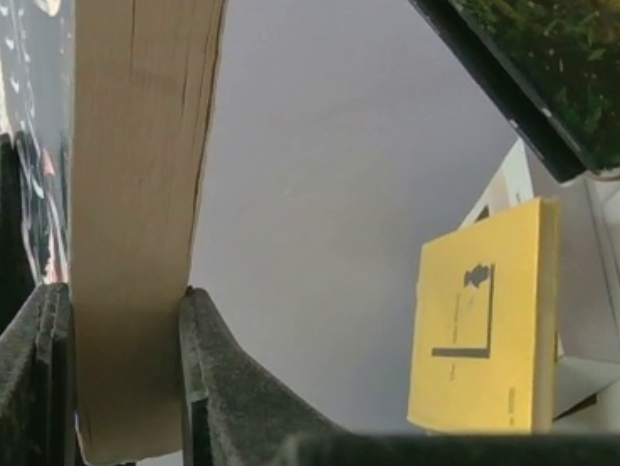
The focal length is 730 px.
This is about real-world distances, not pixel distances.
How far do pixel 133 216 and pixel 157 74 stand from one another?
0.024 meters

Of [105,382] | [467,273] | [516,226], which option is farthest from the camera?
[467,273]

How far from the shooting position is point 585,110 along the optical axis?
1.028 ft

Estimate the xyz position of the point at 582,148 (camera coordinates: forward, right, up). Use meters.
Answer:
(0.317, 0.105, 0.034)

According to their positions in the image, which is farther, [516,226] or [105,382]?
[516,226]

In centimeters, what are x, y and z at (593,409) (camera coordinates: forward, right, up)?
(47.9, 16.4, -10.5)

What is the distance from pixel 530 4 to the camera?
0.307m

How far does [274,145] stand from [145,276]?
550 mm

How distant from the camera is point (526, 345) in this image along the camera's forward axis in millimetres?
442

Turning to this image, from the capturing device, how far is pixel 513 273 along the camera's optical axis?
1.537 feet

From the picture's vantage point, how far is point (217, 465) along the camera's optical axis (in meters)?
0.072

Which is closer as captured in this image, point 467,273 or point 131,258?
point 131,258

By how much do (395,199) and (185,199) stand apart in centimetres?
57.9

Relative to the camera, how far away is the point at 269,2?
0.641m

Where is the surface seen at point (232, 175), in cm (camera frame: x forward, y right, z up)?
(66.7, -7.2, 5.2)

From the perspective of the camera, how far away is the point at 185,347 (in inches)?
4.30

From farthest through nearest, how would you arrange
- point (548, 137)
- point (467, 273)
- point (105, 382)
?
point (467, 273) > point (548, 137) > point (105, 382)

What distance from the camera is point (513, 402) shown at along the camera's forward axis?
447 mm

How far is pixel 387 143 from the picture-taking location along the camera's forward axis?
2.229 ft

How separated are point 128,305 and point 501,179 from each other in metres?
0.449

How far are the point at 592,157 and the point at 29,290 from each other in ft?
0.746

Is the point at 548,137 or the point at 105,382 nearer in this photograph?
the point at 105,382

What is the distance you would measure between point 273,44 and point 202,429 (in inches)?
23.38
